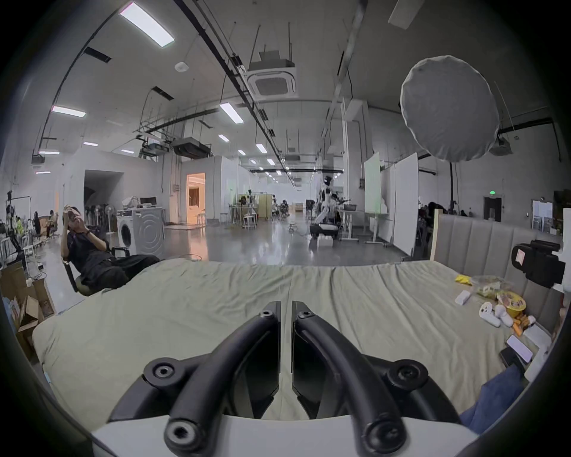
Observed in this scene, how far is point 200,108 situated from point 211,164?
102.63 inches

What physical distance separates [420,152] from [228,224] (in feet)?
31.351

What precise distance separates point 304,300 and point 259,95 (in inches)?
156.49

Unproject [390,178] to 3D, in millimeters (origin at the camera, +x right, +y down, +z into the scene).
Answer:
(2338, -1142, 3211)

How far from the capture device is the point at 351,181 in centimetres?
541.6

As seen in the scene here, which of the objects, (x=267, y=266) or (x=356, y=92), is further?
(x=356, y=92)

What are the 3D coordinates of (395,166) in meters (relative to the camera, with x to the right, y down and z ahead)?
(2.299, -1.315, 2.913)

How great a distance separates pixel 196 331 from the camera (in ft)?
1.343

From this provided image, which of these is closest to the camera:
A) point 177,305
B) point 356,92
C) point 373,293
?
point 177,305

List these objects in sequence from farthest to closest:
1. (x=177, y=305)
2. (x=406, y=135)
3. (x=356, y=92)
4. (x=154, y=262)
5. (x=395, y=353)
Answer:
(x=406, y=135), (x=356, y=92), (x=154, y=262), (x=177, y=305), (x=395, y=353)

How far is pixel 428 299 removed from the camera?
0.516 m

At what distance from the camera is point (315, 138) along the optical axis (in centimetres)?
701.0

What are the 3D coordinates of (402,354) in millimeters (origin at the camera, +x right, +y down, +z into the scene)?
(314, 336, 300)

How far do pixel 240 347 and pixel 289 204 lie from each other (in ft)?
24.079

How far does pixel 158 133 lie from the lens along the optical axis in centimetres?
502.5

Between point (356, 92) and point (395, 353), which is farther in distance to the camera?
point (356, 92)

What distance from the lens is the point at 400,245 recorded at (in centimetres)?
281.8

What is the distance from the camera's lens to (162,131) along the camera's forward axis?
16.591 ft

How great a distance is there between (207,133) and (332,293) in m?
8.092

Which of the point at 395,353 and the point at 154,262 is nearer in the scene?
the point at 395,353

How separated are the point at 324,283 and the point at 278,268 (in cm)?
30.7

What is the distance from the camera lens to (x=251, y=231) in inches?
210.22
